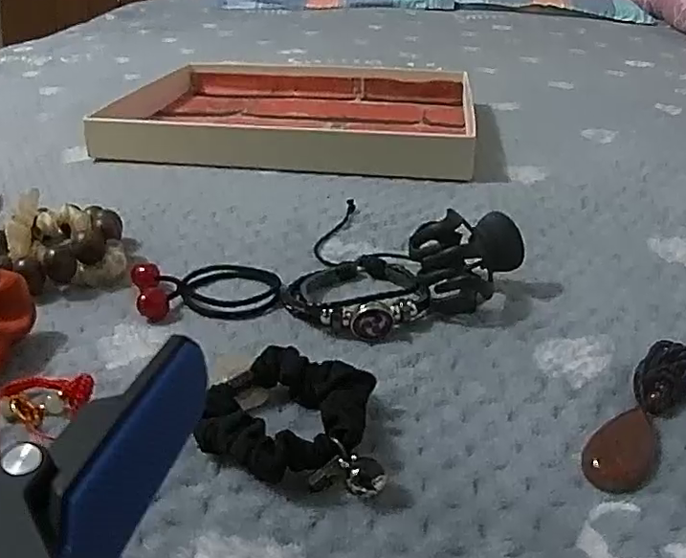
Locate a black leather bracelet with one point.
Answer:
[369,305]

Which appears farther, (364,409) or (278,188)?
(278,188)

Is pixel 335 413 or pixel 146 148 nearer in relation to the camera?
pixel 335 413

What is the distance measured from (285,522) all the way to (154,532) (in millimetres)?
43

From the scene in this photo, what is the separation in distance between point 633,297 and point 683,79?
64.7 centimetres

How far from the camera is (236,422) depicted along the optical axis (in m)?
0.19

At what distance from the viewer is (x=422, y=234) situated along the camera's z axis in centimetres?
28.1

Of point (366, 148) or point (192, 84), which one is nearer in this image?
point (366, 148)

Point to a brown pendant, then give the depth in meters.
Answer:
(623, 454), 0.180 meters

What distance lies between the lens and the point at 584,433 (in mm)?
201

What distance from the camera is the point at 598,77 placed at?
28.94 inches

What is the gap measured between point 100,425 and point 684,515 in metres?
0.17

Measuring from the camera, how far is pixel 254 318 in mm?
285

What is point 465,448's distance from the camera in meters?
0.20

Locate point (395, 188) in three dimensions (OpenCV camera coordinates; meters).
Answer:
(0.037, -0.065, 0.416)

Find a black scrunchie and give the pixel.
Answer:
(288, 420)

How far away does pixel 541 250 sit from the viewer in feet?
1.08

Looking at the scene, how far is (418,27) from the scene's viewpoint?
119.9 cm

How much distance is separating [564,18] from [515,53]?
686mm

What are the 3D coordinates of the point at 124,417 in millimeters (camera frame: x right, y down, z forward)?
(-35, 23, 88)
